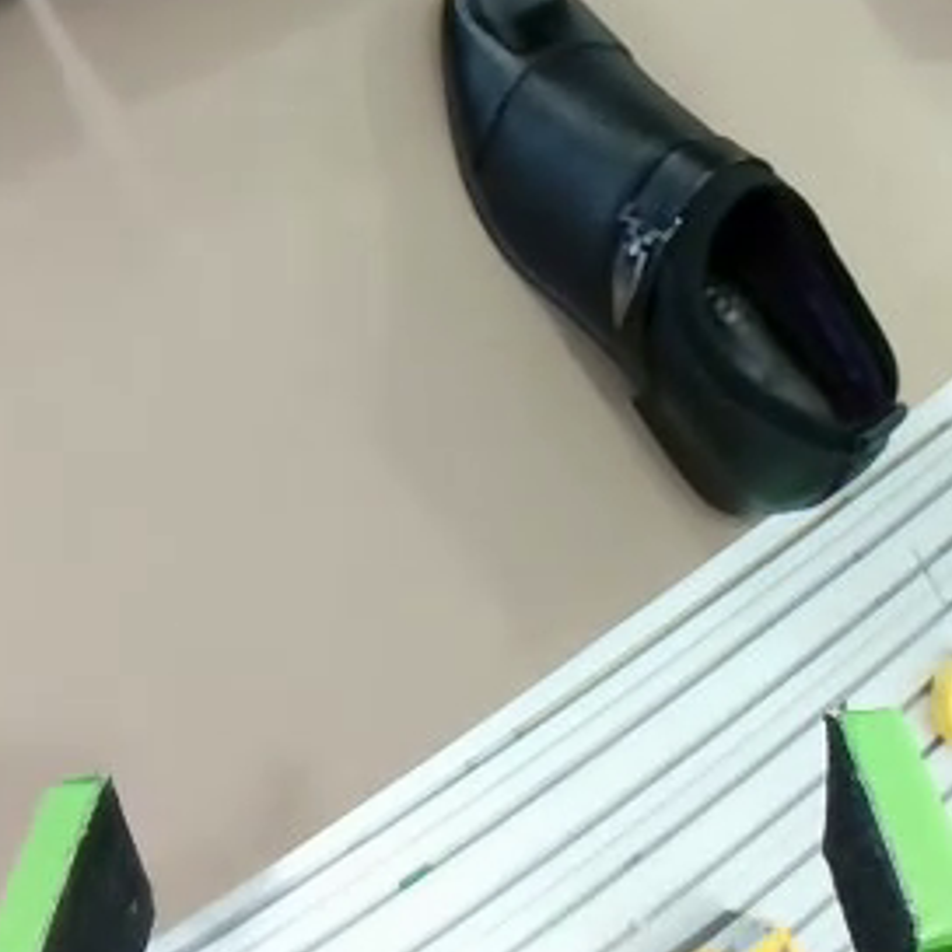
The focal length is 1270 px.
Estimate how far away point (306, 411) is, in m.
0.495
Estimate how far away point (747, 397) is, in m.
0.464
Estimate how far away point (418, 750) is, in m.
0.477
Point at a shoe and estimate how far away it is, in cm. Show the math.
Pixel: (638, 218)
Opposite edges: (555, 302), (739, 150)
Apparent size = √((739 − 555)² + (302 − 150)²) = 239 px
Real size ≈ 9.5 cm
Distance = focal length × real size ÷ apparent size = 1270 × 9.5 ÷ 239 = 50.5 cm
